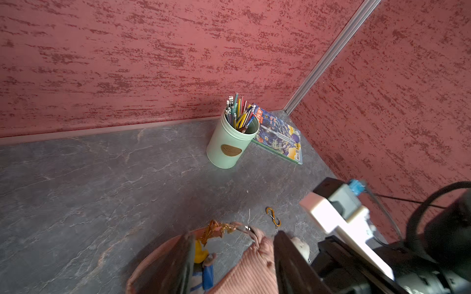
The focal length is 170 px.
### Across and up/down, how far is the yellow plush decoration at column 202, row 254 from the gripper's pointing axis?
The in-plane displacement from the gripper axis to the yellow plush decoration at column 202, row 254 amounts to 2 inches left and 9 inches down.

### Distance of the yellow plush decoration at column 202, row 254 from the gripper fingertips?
From the end effector fingertips to the yellow plush decoration at column 202, row 254 it is 11 inches.

